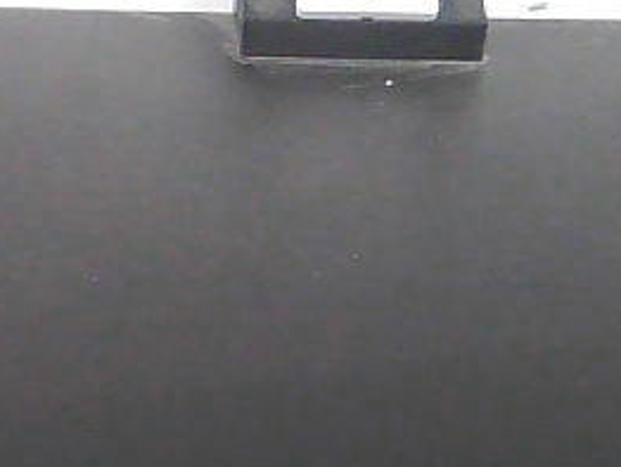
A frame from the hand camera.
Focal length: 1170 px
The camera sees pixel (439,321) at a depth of 457 millimetres.
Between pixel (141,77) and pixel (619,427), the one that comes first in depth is pixel (619,427).
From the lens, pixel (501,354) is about 439 millimetres away.
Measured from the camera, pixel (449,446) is 384 millimetres away.
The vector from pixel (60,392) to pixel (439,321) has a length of 151 millimetres.
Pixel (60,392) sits 391 millimetres from the camera.
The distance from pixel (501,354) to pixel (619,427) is 53 millimetres.
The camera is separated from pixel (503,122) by 656 millimetres.
